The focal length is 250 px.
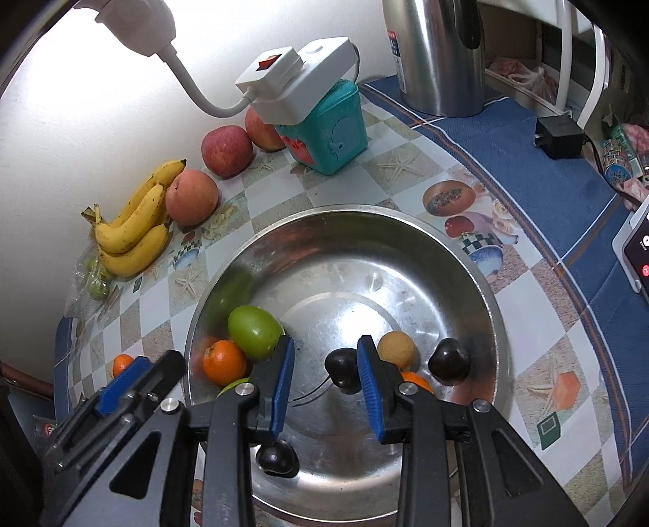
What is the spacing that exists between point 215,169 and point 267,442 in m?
0.33

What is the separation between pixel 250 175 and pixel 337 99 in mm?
166

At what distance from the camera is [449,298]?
0.508 feet

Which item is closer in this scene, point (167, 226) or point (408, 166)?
point (408, 166)

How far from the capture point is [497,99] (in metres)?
0.23

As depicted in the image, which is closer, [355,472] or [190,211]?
[355,472]

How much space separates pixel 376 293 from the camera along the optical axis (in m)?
0.19

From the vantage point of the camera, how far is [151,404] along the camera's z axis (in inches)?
3.67

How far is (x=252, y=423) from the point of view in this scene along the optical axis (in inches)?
2.59

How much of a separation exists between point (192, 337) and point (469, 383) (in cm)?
21.3

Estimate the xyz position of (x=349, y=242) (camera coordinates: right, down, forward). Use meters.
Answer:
(0.021, -0.029, 0.197)

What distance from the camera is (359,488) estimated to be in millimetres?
126

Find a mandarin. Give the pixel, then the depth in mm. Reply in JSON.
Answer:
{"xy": [224, 362], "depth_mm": 170}

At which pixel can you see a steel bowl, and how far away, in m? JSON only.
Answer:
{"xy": [345, 284], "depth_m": 0.197}

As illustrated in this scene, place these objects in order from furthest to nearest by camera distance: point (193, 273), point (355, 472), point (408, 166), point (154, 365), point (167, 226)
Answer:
point (167, 226), point (193, 273), point (408, 166), point (355, 472), point (154, 365)

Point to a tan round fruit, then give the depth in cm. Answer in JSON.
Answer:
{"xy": [396, 350], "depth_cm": 14.5}

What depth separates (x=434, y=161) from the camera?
217 millimetres

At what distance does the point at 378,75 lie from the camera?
329 mm

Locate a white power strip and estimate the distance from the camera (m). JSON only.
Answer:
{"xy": [292, 89], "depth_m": 0.148}

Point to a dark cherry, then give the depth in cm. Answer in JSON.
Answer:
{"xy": [343, 371], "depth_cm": 15.2}

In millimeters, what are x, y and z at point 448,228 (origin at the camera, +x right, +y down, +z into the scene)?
(105, -42, 187)

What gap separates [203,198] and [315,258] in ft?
0.56

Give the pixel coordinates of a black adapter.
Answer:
[562, 136]
